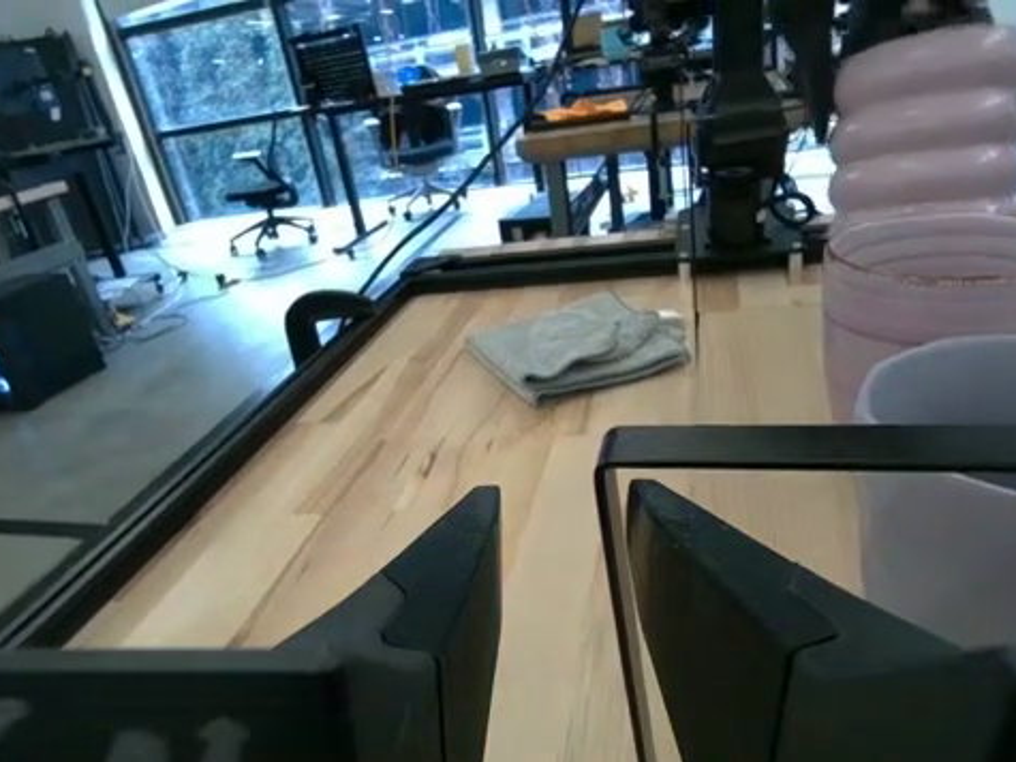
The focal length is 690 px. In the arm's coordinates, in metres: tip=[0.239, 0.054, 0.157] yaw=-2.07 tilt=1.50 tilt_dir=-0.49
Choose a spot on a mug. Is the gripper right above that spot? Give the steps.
Mug: pixel (1010, 557)
Spot straight below the gripper: below the picture
Offset right in the picture ≈ 0.099 m
Offset up in the picture ≈ 0.032 m
Picture right, in the arm's axes = (cos(yaw), sin(yaw)) = (cos(-2.07), sin(-2.07)) = (-0.479, -0.878)
Picture up, in the arm's axes = (-sin(yaw), cos(yaw)) = (0.878, -0.479)
Move = offset right * picture right + offset up * picture up = 0.099 * (-0.479, -0.878) + 0.032 * (0.878, -0.479) = (-0.019, -0.102) m
Target = tip + move = (0.239, 0.054) + (-0.019, -0.102) = (0.220, -0.048) m
Distance to move = sqrt((-0.019)^2 + (-0.102)^2) = 0.104 m
Lined up (within 0.02 m)? 0.104 >= 0.02, so no
